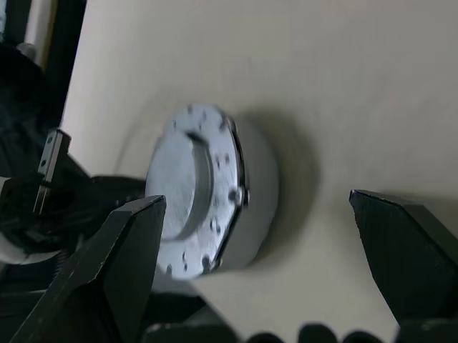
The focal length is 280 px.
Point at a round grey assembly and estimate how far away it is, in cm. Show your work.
Location: (213, 169)
Edge pixels: (198, 104), (226, 268)
Size in the image = √((226 − 198)² + (268 − 104)²) = 166 px
Physical size ≈ 8.1 cm
Distance from the camera = focal length × physical size / size in the image = 280 × 8.1 / 166 = 13.7 cm
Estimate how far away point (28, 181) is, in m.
0.181
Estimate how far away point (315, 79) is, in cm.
13.7
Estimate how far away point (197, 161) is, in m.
0.129
